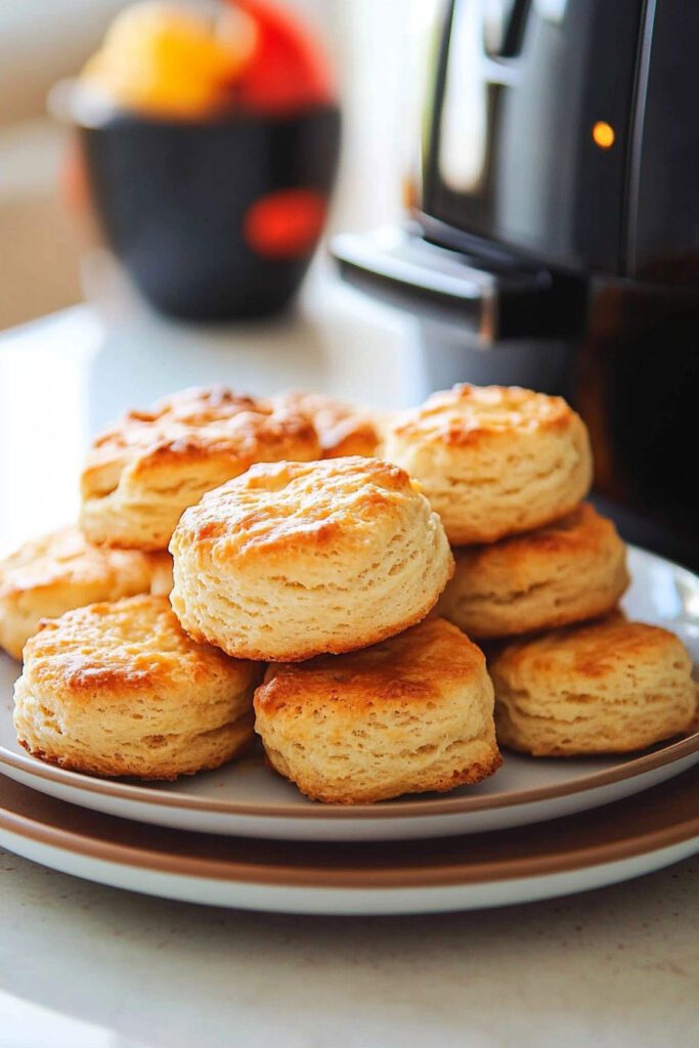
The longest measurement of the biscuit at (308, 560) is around 73 mm.
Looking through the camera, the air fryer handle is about 703 mm away.
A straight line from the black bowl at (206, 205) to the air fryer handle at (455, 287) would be 298 mm long.
